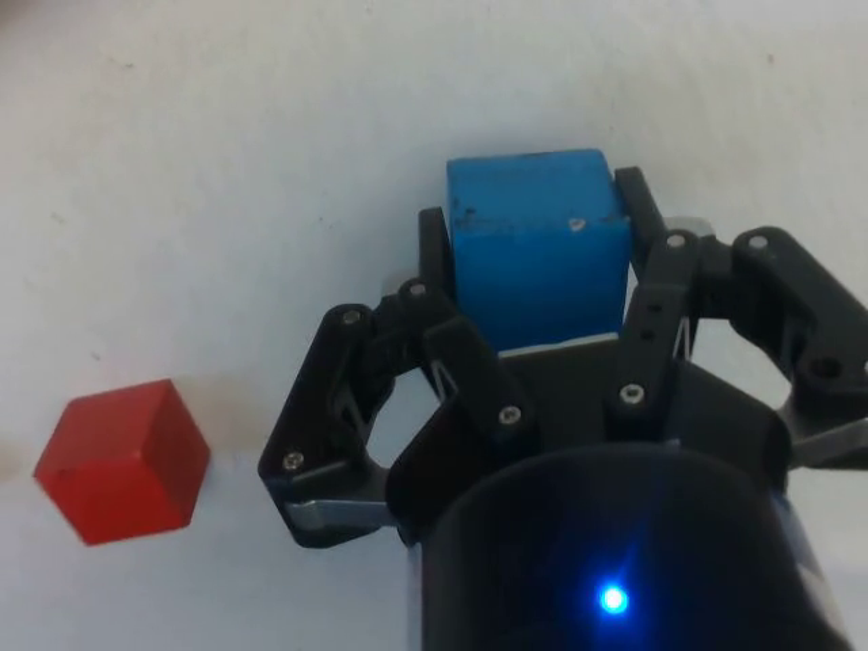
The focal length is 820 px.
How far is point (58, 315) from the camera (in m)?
0.357
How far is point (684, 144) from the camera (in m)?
0.315
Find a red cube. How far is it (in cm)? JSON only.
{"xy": [125, 460], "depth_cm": 34.2}
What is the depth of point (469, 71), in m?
0.296
